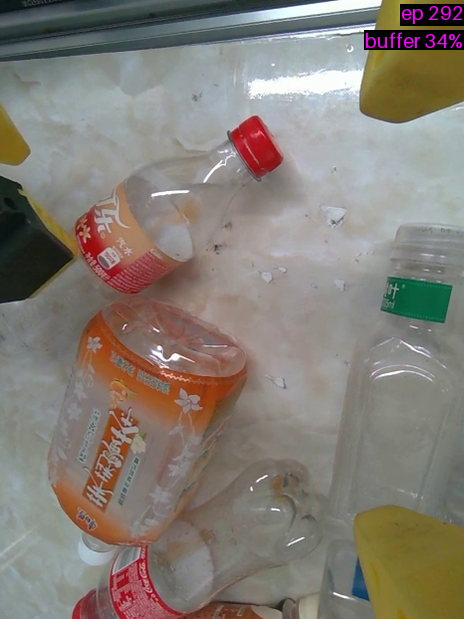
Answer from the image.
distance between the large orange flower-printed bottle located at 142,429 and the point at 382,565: 6.5 inches
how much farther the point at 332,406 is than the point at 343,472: 1.9 inches
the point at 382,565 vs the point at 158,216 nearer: The point at 382,565
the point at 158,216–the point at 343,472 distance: 6.9 inches
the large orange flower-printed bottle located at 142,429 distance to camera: 8.5 inches
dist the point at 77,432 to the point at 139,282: 3.9 inches
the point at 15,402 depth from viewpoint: 14.4 inches
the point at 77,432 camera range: 9.3 inches
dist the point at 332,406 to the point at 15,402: 11.5 inches
